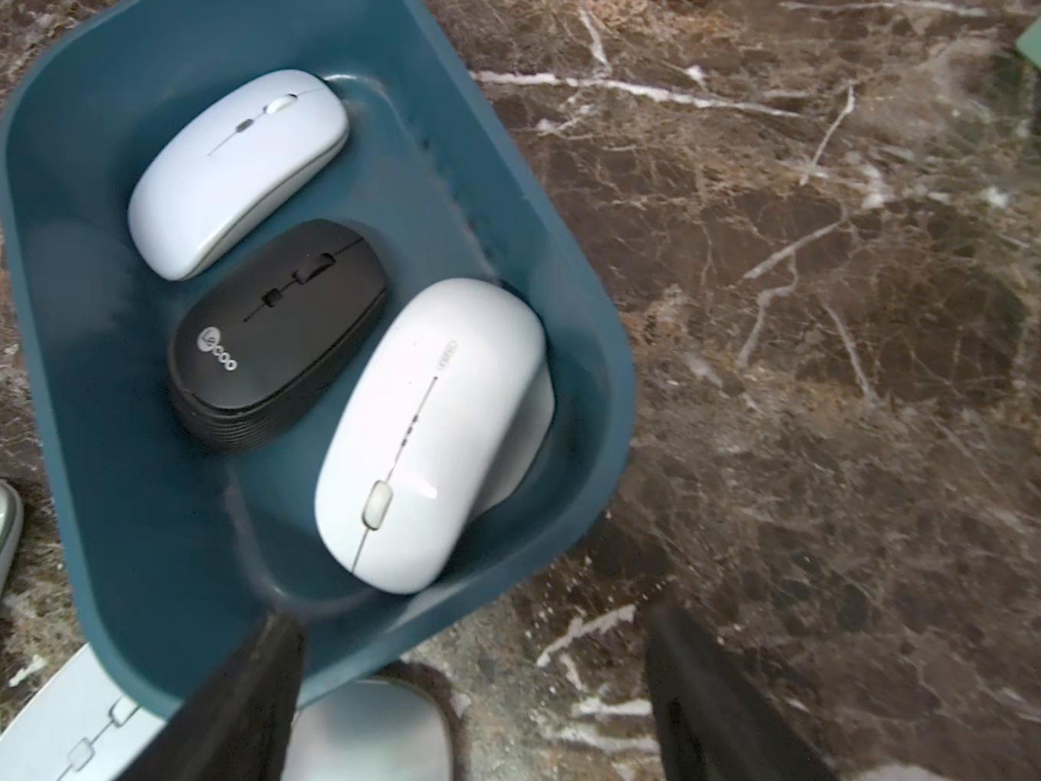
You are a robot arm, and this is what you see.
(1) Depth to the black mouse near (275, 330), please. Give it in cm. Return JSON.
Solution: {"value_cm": 19.4}
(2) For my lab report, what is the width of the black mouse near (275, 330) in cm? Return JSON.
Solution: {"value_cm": 5.8}
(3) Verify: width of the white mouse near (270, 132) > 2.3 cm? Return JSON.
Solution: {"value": true}
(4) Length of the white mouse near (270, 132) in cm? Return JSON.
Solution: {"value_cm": 11.0}
